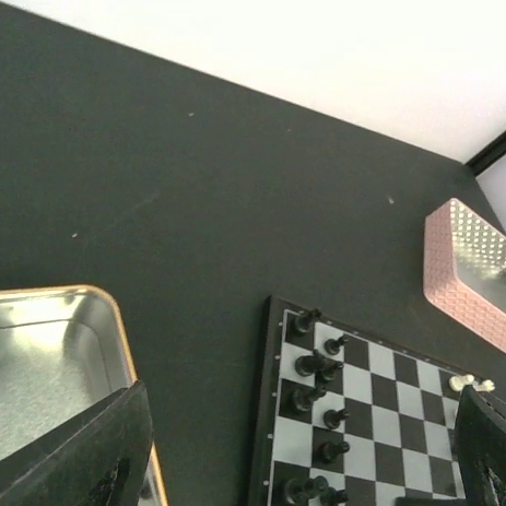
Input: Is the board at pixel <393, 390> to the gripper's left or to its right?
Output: Right
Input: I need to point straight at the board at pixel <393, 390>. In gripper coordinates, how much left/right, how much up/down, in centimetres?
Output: 8.3 cm right, 21.1 cm down
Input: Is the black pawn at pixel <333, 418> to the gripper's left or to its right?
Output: Right
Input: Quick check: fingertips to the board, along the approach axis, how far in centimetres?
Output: 24.3 cm
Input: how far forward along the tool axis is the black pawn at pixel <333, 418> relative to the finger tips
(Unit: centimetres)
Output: 18.2 cm
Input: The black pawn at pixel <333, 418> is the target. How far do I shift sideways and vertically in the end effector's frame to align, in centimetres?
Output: 2.2 cm right, 18.4 cm down
